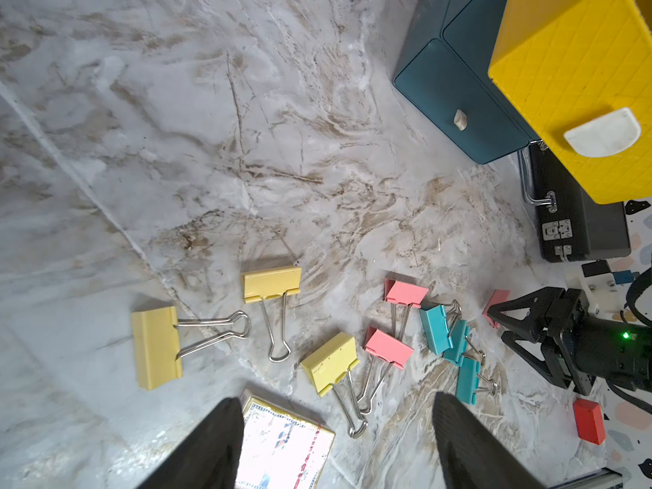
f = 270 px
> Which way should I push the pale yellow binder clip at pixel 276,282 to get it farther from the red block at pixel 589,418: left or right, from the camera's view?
left
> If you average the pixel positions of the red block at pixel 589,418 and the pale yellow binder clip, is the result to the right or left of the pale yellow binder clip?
right
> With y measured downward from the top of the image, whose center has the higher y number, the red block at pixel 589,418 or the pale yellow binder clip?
the red block
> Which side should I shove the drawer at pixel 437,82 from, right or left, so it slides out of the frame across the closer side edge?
left
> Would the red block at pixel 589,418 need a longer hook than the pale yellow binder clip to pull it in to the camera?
yes
